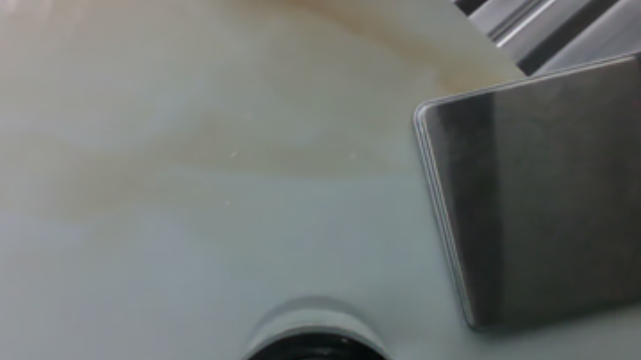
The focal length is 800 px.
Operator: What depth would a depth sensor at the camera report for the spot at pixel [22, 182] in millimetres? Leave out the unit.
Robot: 361
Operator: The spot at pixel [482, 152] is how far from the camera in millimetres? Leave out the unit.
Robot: 351
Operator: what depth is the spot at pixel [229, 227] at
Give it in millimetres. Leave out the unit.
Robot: 361
